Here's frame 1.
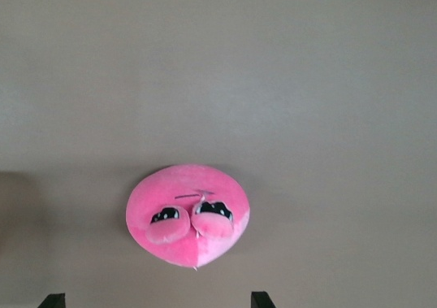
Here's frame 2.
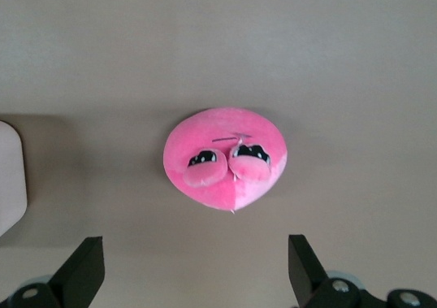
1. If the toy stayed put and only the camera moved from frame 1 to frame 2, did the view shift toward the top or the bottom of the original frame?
The bottom.
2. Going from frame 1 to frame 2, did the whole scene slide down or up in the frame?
Up.
